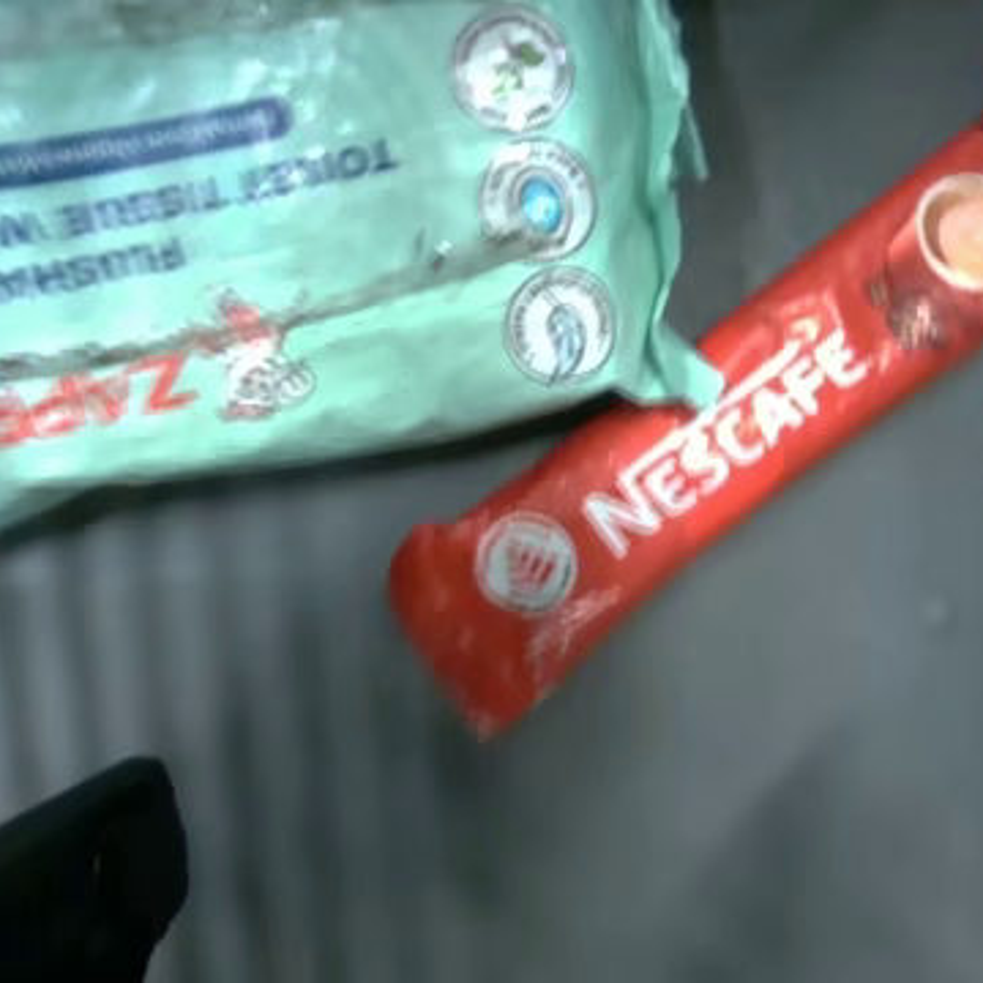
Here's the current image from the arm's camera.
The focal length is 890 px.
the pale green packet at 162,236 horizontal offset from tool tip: Left 5.3 cm.
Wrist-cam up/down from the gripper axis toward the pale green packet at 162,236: Up.
